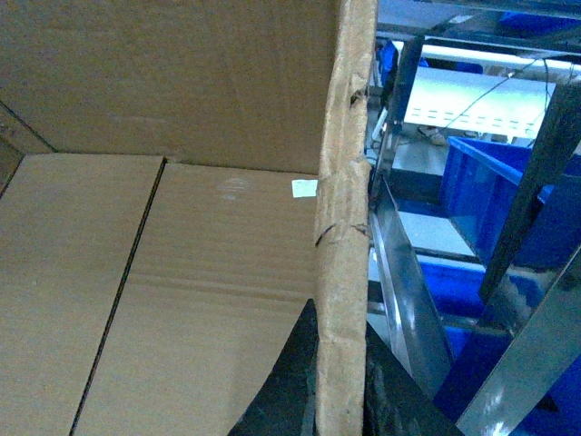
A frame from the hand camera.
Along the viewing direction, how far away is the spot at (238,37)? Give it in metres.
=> The depth is 0.192 m.
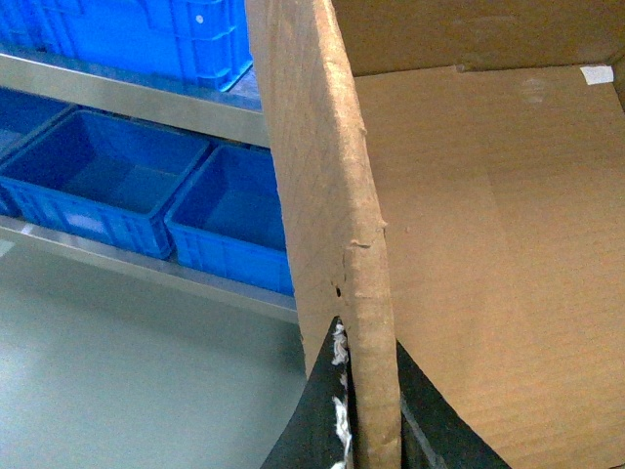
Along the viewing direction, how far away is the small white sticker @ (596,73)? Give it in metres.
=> The depth is 0.335 m.
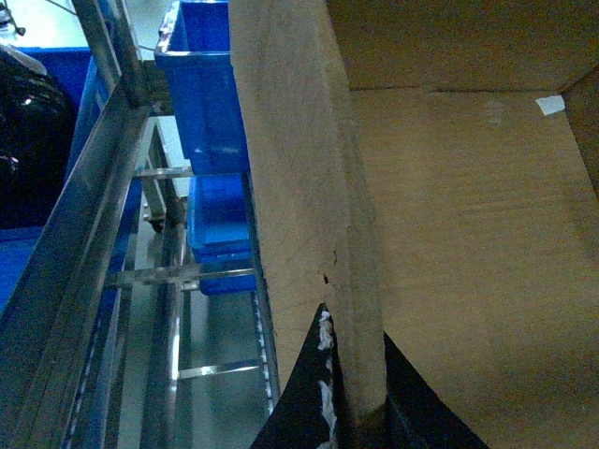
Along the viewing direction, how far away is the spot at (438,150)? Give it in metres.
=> The depth is 0.300 m.
